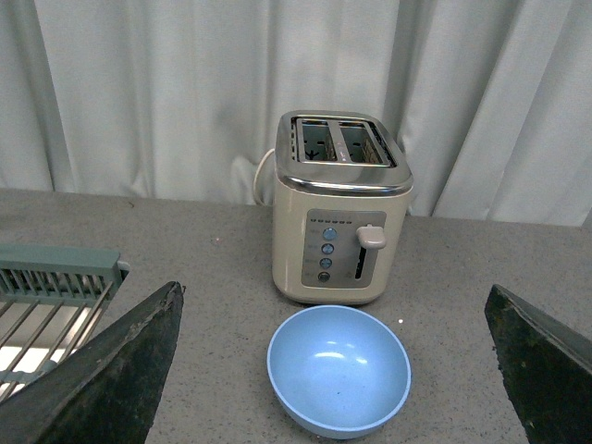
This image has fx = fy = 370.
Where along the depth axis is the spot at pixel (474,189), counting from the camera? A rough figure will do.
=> 624mm.
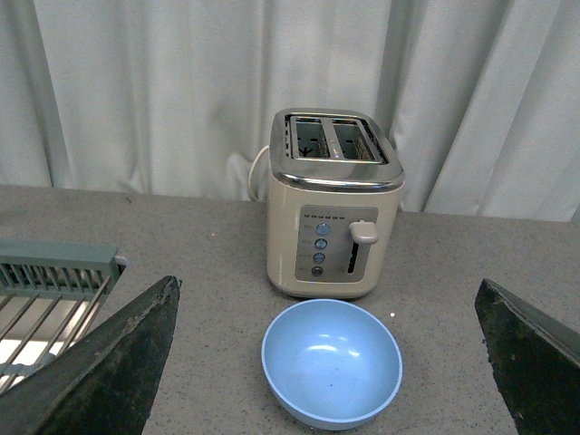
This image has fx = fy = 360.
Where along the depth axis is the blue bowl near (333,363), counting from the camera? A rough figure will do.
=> 399mm.
